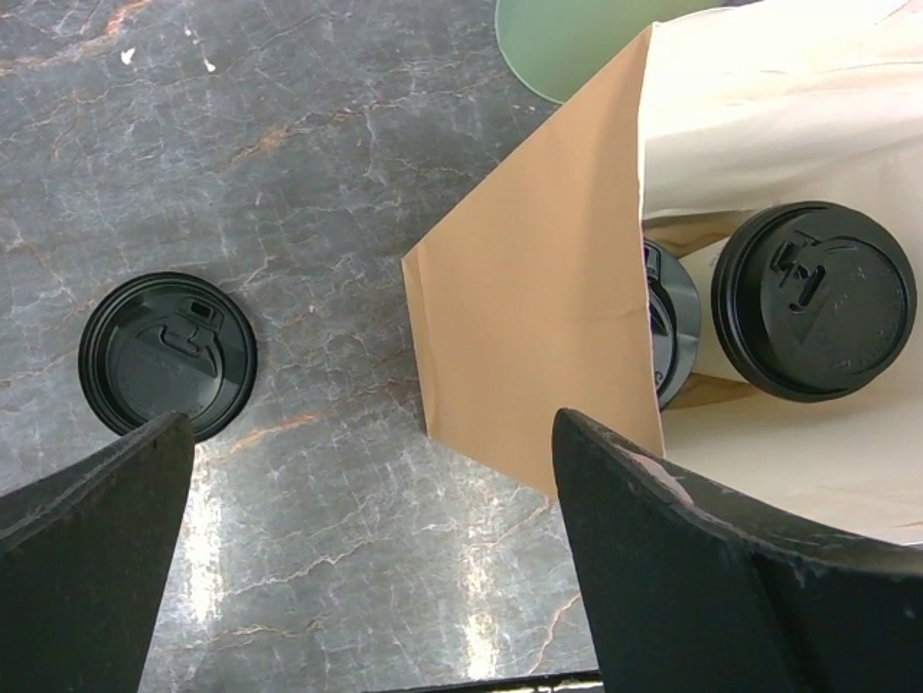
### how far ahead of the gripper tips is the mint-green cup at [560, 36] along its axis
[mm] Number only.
299

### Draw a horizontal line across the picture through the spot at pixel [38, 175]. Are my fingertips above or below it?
below

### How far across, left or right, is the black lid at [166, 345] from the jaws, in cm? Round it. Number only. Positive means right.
-11

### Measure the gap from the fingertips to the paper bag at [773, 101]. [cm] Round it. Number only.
15

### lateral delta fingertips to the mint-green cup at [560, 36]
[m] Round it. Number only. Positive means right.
0.11

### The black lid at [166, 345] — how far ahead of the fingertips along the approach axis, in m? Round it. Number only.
0.14

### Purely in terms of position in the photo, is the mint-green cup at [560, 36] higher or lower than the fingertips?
higher

